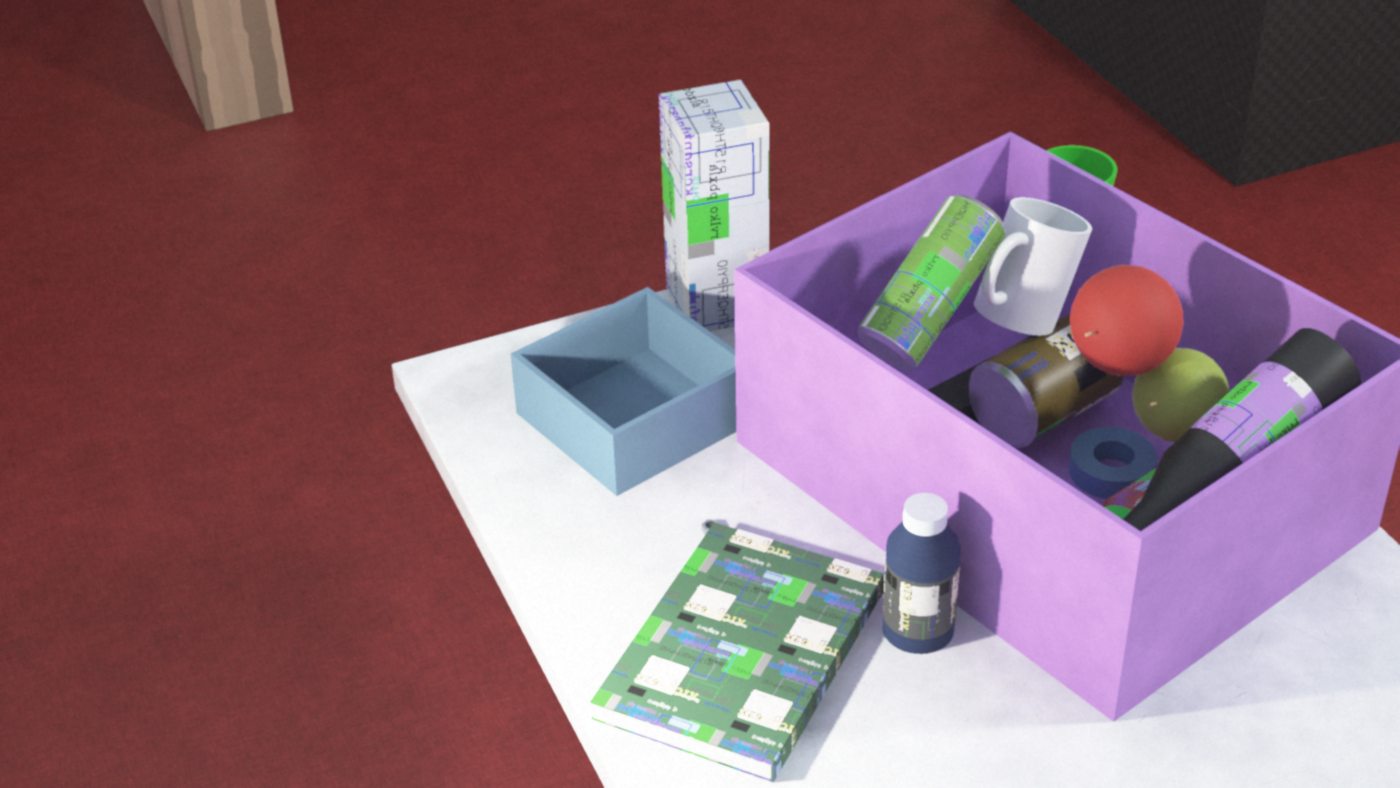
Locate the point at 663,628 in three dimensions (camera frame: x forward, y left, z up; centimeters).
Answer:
(145.7, 2.6, -16.8)

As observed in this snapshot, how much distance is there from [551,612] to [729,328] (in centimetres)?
37.2

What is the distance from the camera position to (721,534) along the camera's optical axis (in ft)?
5.032

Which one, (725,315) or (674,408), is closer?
(674,408)

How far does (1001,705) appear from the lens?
1.416 metres

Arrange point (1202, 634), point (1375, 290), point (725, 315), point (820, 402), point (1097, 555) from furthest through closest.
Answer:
point (1375, 290)
point (725, 315)
point (820, 402)
point (1202, 634)
point (1097, 555)

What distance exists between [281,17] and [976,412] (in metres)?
2.416

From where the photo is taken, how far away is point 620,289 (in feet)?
9.928

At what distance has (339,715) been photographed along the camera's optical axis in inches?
93.27

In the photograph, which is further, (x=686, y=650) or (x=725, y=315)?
(x=725, y=315)

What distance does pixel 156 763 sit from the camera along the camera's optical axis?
2.317m

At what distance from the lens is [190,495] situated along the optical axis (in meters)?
2.681

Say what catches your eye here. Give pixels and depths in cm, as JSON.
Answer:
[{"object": "bottle", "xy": [1250, 420], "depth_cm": 140.9}]

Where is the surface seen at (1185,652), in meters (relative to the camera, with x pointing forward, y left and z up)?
(1.424, -0.340, -0.181)

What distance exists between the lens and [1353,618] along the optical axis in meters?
1.475

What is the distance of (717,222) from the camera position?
1696 mm

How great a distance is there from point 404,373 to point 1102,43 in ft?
6.699

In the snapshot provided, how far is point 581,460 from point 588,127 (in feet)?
6.045
